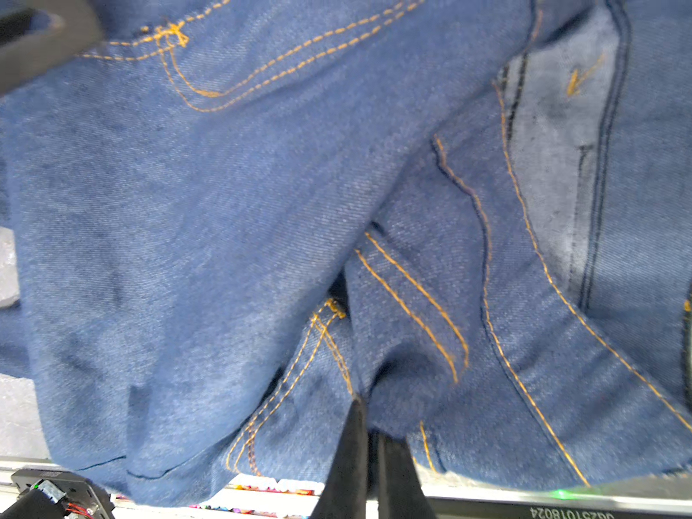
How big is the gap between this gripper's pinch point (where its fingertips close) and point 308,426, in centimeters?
3.7

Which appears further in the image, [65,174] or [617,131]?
[65,174]

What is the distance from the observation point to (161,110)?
0.442ft

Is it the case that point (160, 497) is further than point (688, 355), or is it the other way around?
point (160, 497)

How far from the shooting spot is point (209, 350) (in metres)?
0.116

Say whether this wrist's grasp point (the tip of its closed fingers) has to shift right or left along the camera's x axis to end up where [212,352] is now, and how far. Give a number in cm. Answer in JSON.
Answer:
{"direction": "left", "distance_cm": 5.7}

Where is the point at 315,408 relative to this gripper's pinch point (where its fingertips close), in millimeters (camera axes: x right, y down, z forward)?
(-18, 9, 26)

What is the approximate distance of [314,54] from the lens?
104 mm

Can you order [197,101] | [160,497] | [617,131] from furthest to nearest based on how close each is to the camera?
[160,497] > [197,101] > [617,131]

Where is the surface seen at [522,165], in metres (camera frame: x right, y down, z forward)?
(0.073, -0.036, 0.114)

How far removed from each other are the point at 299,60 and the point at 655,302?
0.560 ft

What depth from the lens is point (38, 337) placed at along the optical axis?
153 millimetres

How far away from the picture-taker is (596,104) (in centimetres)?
10.3

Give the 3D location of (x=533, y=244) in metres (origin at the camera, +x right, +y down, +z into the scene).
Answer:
(0.075, -0.006, 0.111)

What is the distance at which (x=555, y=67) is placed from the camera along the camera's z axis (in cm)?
10.0

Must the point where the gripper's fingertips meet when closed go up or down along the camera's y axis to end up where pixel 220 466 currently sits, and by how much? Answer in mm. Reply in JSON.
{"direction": "down", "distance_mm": 41}

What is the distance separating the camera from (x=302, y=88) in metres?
0.106

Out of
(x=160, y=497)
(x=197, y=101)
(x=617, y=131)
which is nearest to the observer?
(x=617, y=131)

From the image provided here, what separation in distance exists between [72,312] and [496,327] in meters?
0.196

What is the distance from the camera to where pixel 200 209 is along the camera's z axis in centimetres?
12.6

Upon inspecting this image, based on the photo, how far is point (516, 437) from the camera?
0.107m

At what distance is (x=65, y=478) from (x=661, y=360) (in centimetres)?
59.5

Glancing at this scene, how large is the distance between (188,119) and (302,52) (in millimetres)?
60

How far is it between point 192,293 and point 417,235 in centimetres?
9.3

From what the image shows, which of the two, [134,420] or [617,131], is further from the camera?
[134,420]

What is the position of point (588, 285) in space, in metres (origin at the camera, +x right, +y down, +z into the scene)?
(0.105, 0.010, 0.117)

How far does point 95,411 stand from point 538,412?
8.18 inches
